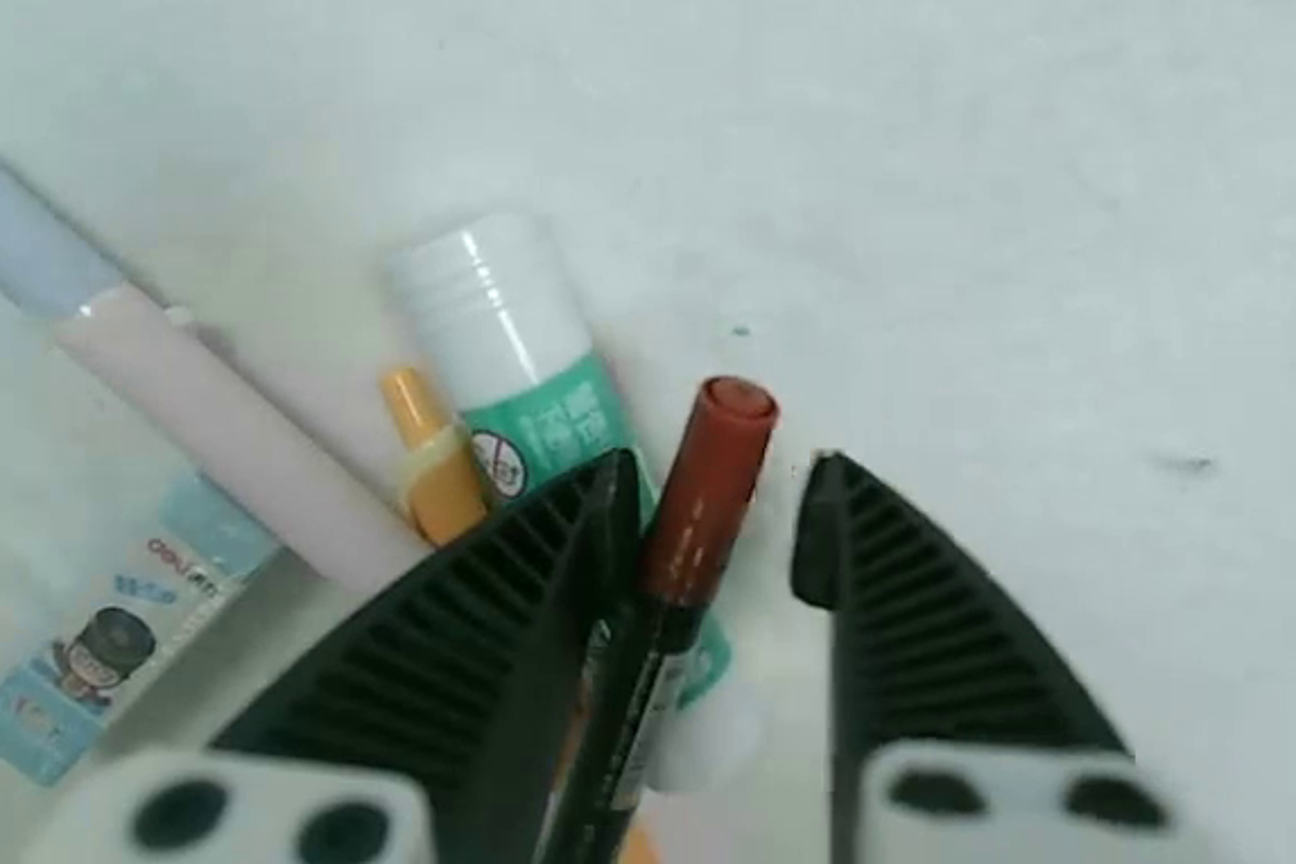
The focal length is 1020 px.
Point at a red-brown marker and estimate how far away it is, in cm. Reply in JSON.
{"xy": [706, 491], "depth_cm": 12.2}
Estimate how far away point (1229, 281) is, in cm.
13.3
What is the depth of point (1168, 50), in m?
0.12
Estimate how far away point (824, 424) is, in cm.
14.3
